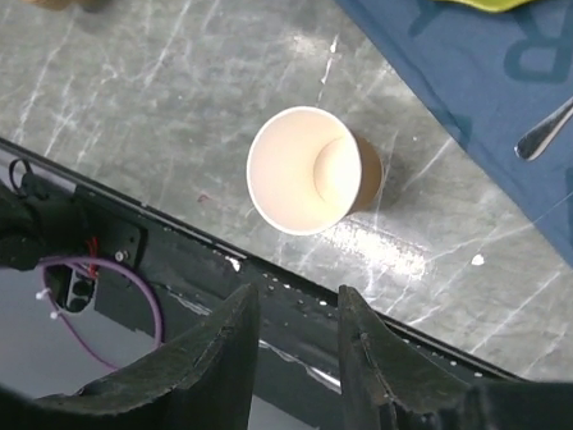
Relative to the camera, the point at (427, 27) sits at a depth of 387 mm.
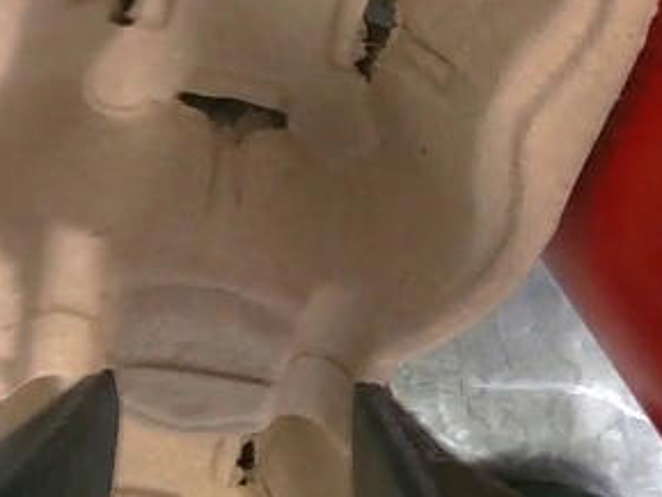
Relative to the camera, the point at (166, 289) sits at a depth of 148 mm.
